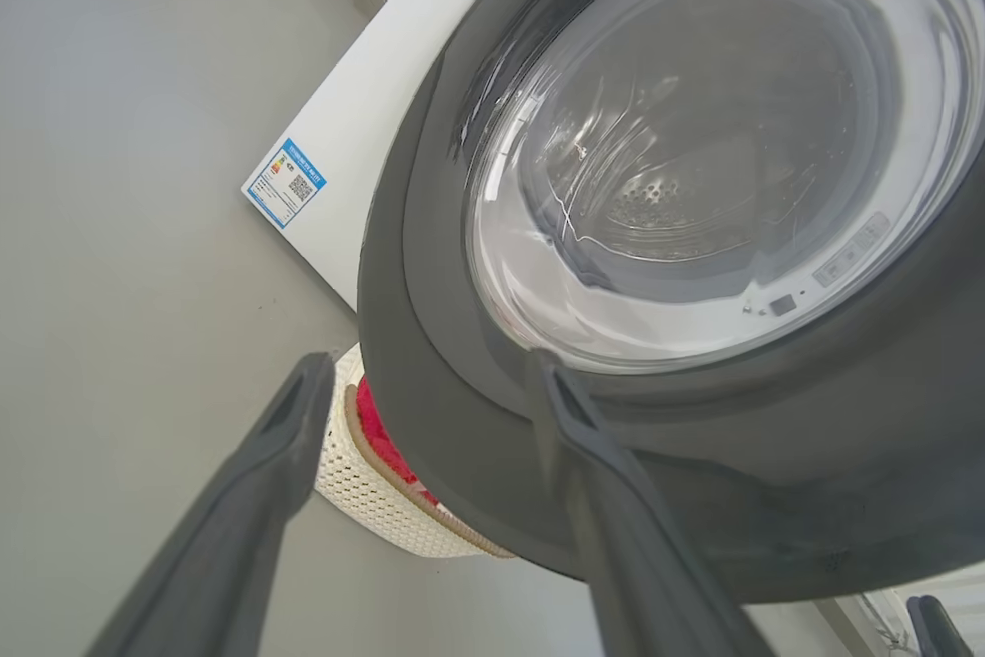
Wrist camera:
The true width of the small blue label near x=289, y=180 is 68 mm.
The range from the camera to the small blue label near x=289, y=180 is 606 mm.
